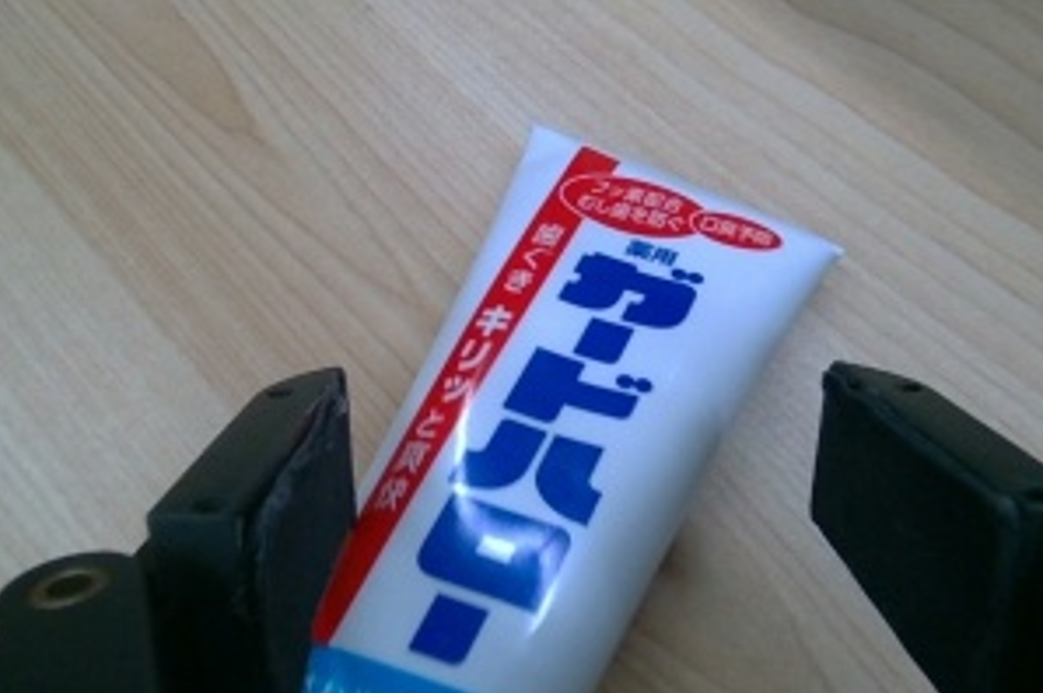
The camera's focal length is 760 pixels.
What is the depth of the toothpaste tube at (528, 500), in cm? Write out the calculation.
Physical size ≈ 4.2 cm
Edges: (391, 433), (654, 563)
Size in the image = sqrt((654 - 391)^2 + (563 - 433)^2) = 293 px
Distance from the camera = focal length * physical size / size in the image = 760 * 4.2 / 293 = 10.9 cm
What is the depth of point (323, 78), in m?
0.16
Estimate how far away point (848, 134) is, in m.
0.16
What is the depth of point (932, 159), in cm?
15.5
